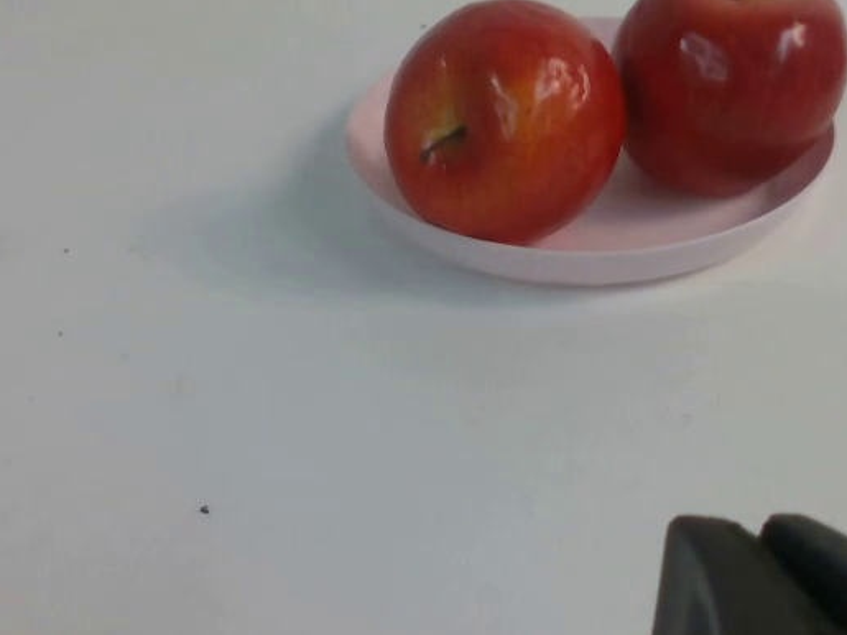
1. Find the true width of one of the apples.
roughly 7.7cm
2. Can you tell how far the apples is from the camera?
roughly 30.5cm
